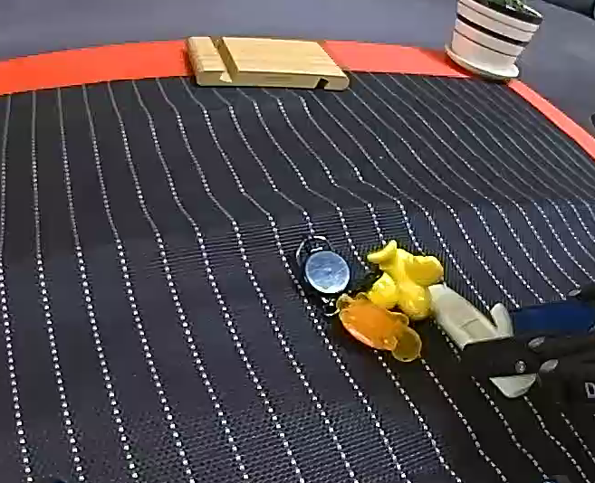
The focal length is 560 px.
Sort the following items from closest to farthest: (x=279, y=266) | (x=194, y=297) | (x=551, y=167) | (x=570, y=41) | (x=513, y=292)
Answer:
(x=194, y=297)
(x=279, y=266)
(x=513, y=292)
(x=551, y=167)
(x=570, y=41)

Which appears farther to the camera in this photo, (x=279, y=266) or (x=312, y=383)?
(x=279, y=266)

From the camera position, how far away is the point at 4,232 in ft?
0.887

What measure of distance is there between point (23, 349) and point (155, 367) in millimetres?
60

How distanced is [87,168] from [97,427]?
178mm

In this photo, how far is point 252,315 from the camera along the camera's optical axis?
25.5 cm

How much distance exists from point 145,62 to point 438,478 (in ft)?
1.317

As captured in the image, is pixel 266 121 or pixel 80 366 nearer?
pixel 80 366

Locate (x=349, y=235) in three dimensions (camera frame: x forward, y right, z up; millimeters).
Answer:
(305, 28, 3)

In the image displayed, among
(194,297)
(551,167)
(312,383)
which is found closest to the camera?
(312,383)

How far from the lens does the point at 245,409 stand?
0.216 m

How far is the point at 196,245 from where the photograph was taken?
10.80 inches

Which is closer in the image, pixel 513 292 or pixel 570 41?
pixel 513 292

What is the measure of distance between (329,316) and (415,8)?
798 millimetres

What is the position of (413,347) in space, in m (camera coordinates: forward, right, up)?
(0.248, 0.053, -0.048)

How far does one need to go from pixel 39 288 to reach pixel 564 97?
0.967 metres

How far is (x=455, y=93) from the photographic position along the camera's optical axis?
523 mm

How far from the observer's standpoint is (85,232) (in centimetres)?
27.6

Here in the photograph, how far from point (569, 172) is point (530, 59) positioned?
0.525 meters

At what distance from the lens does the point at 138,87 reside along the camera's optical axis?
0.417 meters

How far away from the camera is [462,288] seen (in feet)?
0.984

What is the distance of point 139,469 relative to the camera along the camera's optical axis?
187 millimetres

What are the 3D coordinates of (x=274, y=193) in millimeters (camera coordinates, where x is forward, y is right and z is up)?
(332, -13, 29)
